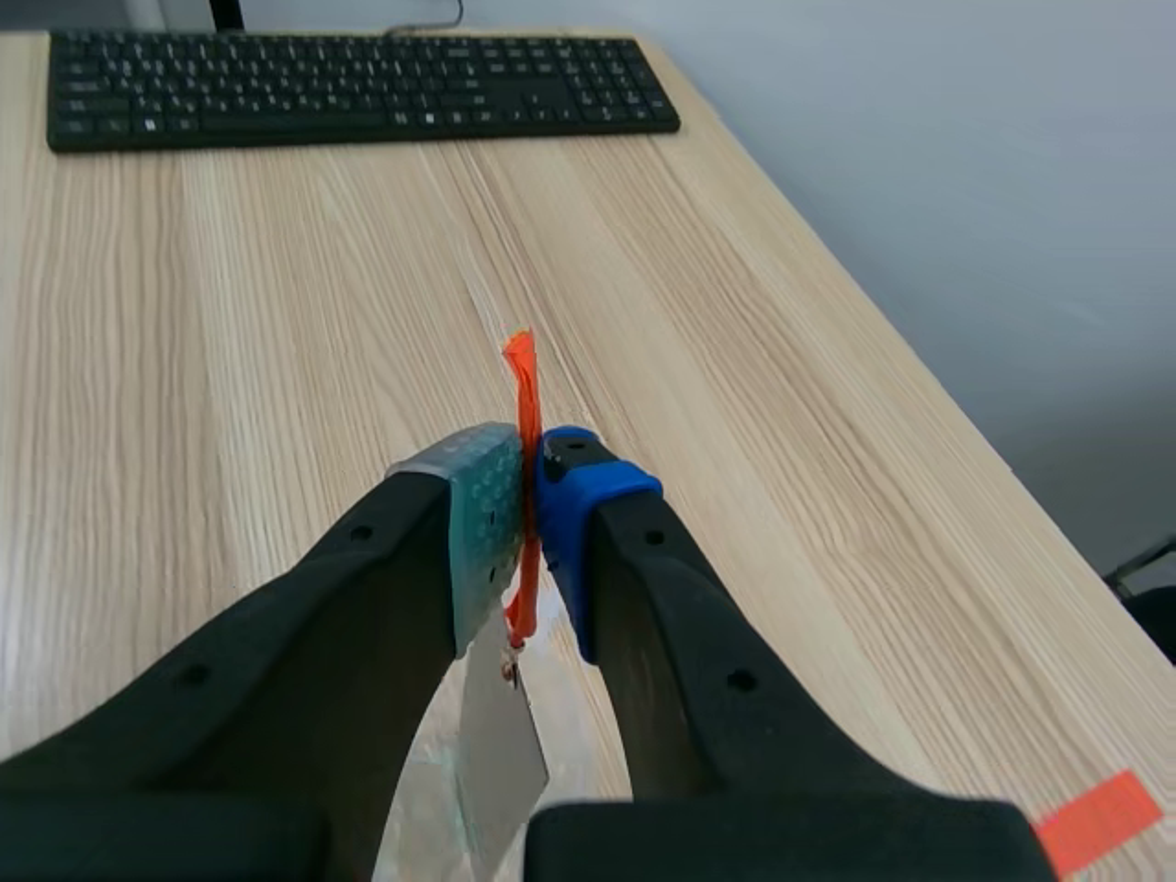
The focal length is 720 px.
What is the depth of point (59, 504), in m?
0.300
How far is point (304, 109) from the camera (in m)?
0.475
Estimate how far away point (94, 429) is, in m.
0.324
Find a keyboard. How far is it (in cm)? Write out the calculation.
Position in the image: (348, 83)
Edges: (48, 91), (664, 91)
Size in the image = 664 - 48 = 616 px
Real size ≈ 41.7 cm
Distance from the camera = focal length · real size / size in the image = 720 · 41.7 / 616 = 48.7 cm
